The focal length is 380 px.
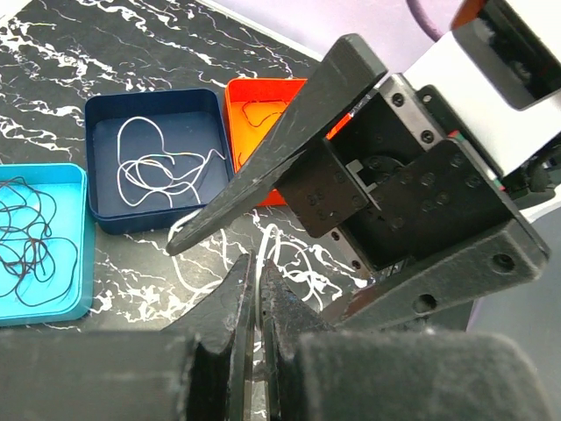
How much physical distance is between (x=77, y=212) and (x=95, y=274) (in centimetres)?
8.8

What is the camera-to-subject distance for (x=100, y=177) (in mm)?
516

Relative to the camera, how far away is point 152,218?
47.3 cm

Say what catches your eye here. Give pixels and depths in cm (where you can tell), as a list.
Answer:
- thin white cable (271, 241)
- teal tray (76, 237)
- orange tray (235, 96): 59.7 cm
- navy tray (95, 131)

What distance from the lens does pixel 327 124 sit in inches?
6.19

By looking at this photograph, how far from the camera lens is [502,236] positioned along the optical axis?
138mm

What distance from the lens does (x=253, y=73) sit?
0.648m

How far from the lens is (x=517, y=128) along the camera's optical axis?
146mm

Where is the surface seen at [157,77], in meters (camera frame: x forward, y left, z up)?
(0.603, 0.199, 0.214)

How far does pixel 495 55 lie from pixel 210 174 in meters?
0.457

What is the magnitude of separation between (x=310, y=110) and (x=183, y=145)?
0.438m

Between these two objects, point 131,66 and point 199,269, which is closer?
point 199,269

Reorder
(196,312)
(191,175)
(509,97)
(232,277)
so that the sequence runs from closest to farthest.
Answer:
(196,312)
(232,277)
(509,97)
(191,175)

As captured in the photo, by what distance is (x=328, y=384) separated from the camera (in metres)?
0.032

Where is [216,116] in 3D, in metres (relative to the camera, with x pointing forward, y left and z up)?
(0.580, 0.098, 0.145)

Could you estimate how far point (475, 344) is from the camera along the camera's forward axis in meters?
0.034

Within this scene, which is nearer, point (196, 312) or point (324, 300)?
point (196, 312)

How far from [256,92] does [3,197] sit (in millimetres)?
387
